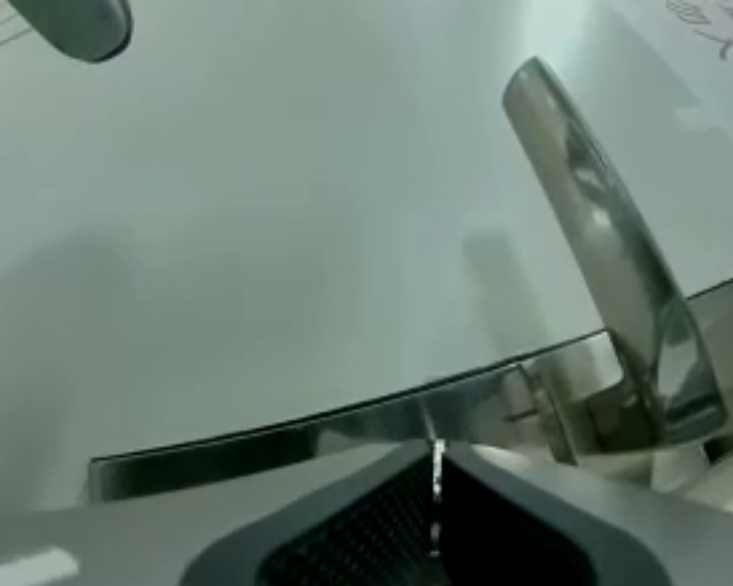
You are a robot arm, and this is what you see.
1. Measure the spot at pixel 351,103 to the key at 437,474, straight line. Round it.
The distance is about 20 cm.
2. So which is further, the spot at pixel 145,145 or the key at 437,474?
I'd go with the spot at pixel 145,145.
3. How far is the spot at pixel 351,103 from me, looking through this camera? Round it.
Maybe 22 cm.
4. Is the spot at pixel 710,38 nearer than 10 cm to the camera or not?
No
